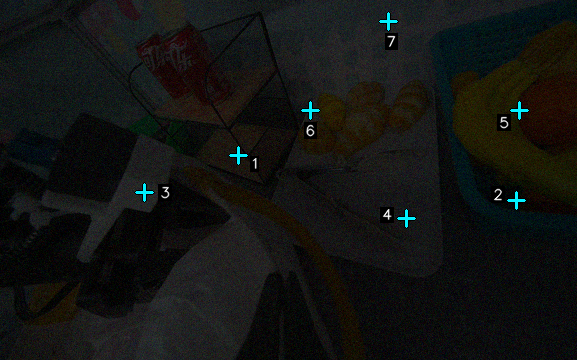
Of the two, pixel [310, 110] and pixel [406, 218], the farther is pixel [310, 110].
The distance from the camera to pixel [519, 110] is 24 cm.
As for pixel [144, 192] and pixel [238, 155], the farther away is pixel [238, 155].
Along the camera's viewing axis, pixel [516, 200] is 26 cm out.
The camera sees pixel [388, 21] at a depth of 38 cm.
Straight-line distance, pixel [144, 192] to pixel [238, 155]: 42 cm.
